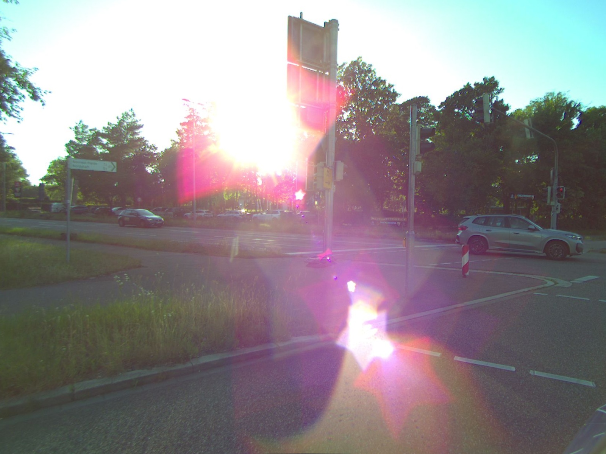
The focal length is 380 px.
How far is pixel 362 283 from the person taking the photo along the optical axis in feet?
26.9

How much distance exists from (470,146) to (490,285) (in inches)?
1405

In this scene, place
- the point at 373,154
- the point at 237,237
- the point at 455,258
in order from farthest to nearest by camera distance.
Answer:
1. the point at 373,154
2. the point at 237,237
3. the point at 455,258

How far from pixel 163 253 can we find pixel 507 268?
10.9m

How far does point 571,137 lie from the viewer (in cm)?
3930

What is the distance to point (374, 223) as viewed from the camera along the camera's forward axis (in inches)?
1640

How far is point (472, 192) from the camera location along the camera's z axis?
3847cm

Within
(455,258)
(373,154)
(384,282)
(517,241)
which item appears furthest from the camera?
(373,154)

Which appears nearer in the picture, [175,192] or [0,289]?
[0,289]

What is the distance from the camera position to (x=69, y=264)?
8.58 m

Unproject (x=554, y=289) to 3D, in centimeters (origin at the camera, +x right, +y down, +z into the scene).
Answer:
(528, 126, 784)

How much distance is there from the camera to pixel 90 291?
6550 mm

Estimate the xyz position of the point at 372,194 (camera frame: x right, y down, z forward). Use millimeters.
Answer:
(7623, -3415, 40995)

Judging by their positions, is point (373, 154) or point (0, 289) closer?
point (0, 289)

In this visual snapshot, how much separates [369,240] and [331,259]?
9.21 meters

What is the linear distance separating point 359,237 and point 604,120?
4787cm

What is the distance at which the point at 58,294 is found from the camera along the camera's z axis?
631 cm

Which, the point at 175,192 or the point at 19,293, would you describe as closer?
the point at 19,293

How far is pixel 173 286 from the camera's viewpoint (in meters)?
7.27

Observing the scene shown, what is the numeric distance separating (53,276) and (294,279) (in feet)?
15.6

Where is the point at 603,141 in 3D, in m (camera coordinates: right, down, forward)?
(33.84, -9.28, 41.88)

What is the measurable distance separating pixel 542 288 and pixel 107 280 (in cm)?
901

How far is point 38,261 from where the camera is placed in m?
8.34
